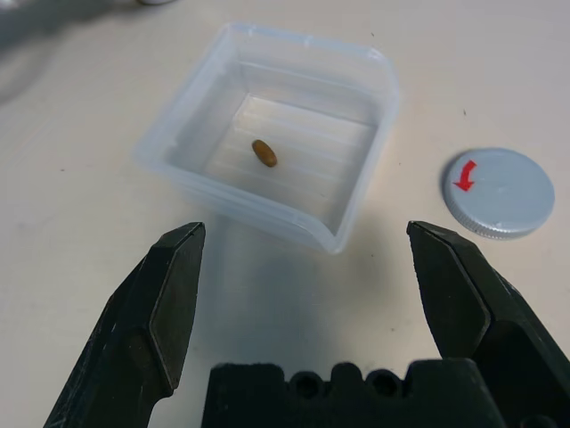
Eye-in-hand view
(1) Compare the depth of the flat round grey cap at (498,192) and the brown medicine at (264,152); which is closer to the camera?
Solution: The flat round grey cap.
